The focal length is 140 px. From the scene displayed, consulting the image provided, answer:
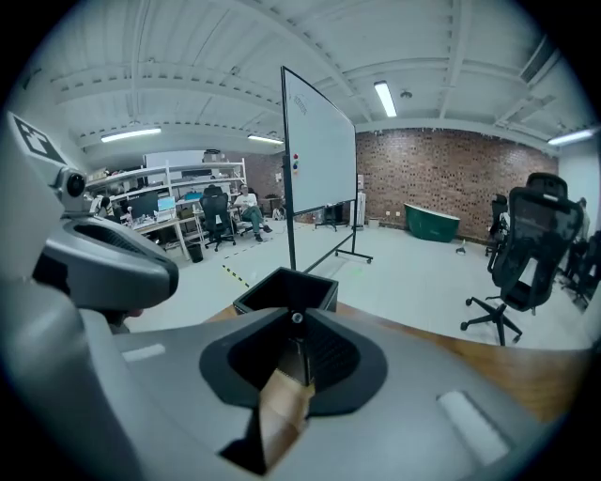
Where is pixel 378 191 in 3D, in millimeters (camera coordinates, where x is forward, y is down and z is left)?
(3249, -1211, -2014)

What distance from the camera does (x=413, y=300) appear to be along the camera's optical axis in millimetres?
1091

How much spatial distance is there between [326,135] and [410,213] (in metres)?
2.727

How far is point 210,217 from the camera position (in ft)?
7.809

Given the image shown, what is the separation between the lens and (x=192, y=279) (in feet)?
5.225

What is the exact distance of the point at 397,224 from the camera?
3.173 meters

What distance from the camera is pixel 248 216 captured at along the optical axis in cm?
292.1

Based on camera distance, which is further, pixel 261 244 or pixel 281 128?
pixel 281 128

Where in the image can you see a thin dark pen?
(299, 343)

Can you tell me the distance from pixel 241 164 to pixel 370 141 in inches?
141.70

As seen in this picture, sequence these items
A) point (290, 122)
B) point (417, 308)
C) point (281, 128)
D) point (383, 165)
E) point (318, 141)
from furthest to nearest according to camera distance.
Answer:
point (281, 128)
point (383, 165)
point (417, 308)
point (318, 141)
point (290, 122)

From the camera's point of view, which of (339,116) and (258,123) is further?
(258,123)

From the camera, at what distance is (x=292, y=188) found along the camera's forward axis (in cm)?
74.5

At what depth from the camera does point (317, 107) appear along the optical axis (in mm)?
787

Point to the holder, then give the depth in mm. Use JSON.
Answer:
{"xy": [287, 289], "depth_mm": 199}

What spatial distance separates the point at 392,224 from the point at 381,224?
0.964 feet

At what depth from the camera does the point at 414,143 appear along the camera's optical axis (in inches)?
92.75

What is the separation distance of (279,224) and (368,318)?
3.928m

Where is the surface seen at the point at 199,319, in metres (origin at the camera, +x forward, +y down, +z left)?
(1.028, 0.739, 0.911)
